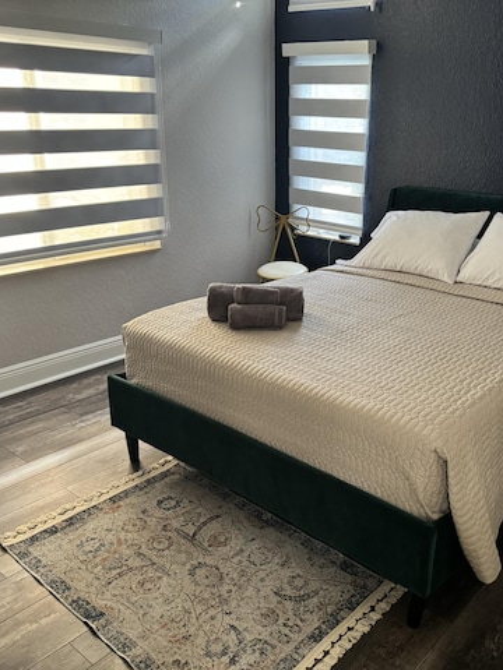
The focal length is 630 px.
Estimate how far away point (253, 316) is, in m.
2.37
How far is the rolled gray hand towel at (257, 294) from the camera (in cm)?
242.8
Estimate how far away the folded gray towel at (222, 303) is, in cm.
244.1
